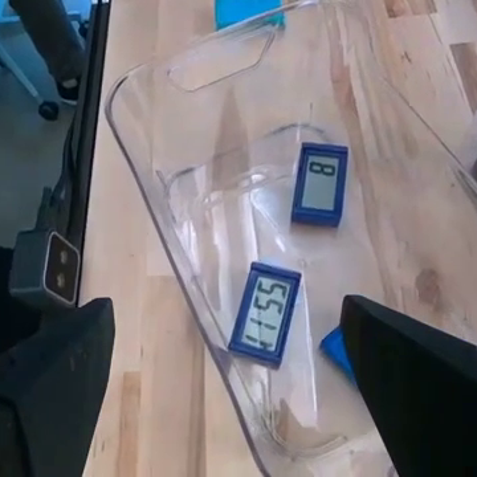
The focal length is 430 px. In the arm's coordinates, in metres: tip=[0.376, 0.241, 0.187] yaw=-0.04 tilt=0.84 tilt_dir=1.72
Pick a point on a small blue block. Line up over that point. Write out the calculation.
Small blue block: pixel (333, 349)
Where the gripper would land: (272, 397)
Error right in the image ≈ 0.040 m
Error up in the image ≈ 0.026 m
Image right, in the arm's axes = (cos(yaw), sin(yaw)) = (cos(-0.04), sin(-0.04)) = (0.999, -0.040)
Image up, in the arm's axes = (-sin(yaw), cos(yaw)) = (0.040, 0.999)
Move = error right * image right + error up * image up = 0.040 * (0.999, -0.040) + 0.026 * (0.040, 0.999) = (0.041, 0.024) m
New position = tip + move = (0.376, 0.241) + (0.041, 0.024) = (0.417, 0.265) m
Length of the move = sqrt(0.041^2 + 0.024^2) = 0.048 m
Lined up already (within 0.02 m)? 0.048 >= 0.02, so no
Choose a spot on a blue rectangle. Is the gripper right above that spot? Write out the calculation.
Blue rectangle: pixel (264, 357)
Where the gripper would land: (272, 397)
Error right in the image ≈ -0.002 m
Error up in the image ≈ 0.022 m
Image right, in the arm's axes = (cos(yaw), sin(yaw)) = (cos(-0.04), sin(-0.04)) = (0.999, -0.040)
Image up, in the arm's axes = (-sin(yaw), cos(yaw)) = (0.040, 0.999)
Move = error right * image right + error up * image up = -0.002 * (0.999, -0.040) + 0.022 * (0.040, 0.999) = (-0.001, 0.022) m
New position = tip + move = (0.376, 0.241) + (-0.001, 0.022) = (0.375, 0.263) m
Length of the move = sqrt((-0.001)^2 + 0.022^2) = 0.022 m
Lined up (within 0.02 m)? 0.022 >= 0.02, so no
